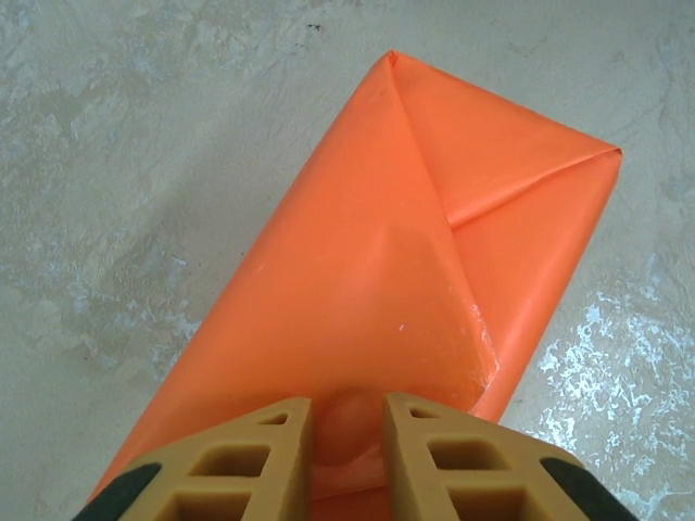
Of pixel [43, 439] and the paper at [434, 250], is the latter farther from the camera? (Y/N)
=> N
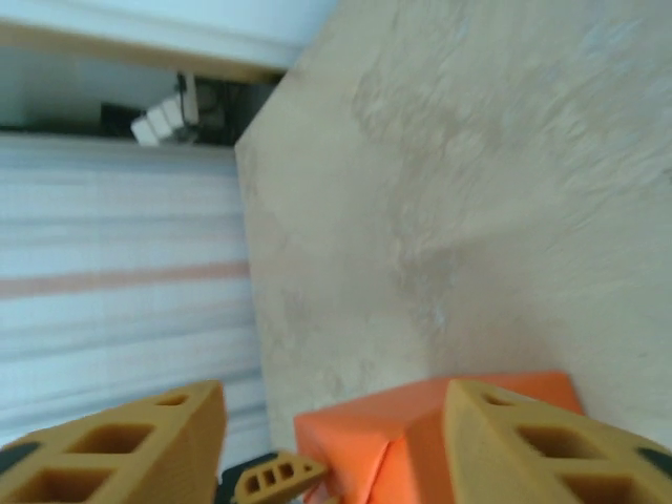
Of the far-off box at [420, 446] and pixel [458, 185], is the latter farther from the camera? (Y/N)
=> Y
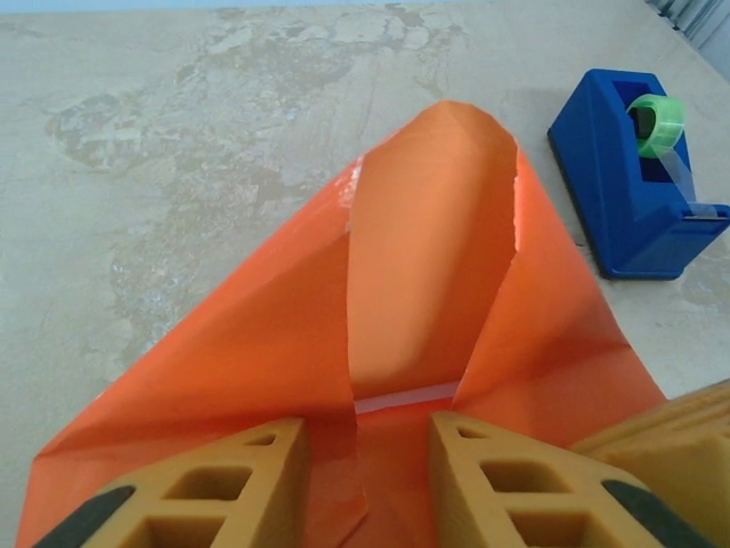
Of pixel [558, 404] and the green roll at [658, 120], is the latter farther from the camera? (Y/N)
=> Y
